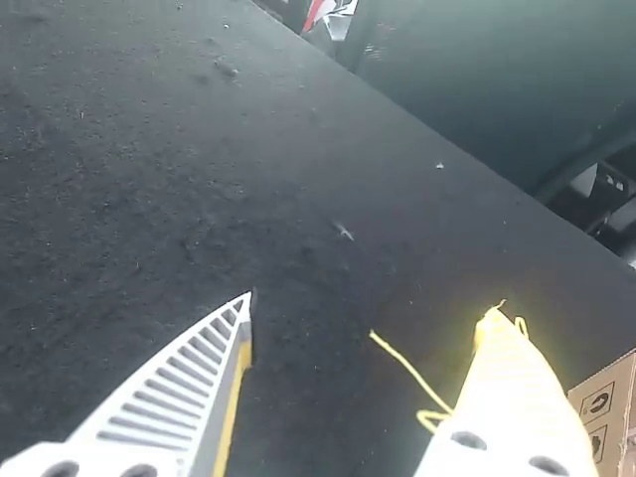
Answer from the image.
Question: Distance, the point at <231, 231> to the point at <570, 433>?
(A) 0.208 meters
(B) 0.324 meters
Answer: A

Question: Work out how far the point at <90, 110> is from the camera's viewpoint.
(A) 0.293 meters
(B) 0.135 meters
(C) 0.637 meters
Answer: A

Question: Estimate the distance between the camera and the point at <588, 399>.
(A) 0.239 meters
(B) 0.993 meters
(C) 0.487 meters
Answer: A

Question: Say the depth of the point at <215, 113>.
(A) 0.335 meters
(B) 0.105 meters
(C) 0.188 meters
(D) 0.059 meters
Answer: A

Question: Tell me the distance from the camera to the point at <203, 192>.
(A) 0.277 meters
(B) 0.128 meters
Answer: A

